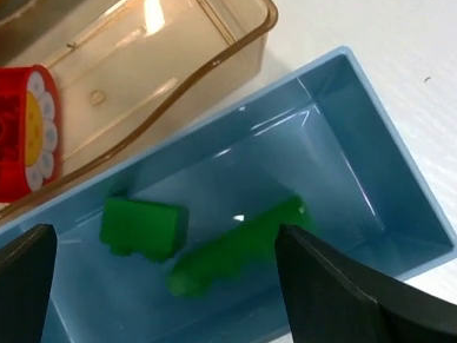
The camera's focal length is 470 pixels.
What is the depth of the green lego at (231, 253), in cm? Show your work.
True size ~ 6.6 cm
Edge pixels: (169, 285), (309, 215)
Size in the image = sqrt((309 - 169)**2 + (285 - 215)**2) = 157 px
Depth = focal length * true size / size in the image = 470 * 6.6 / 157 = 19.8 cm
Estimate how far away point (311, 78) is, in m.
0.162
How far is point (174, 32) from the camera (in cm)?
23.2
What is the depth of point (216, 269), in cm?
19.1
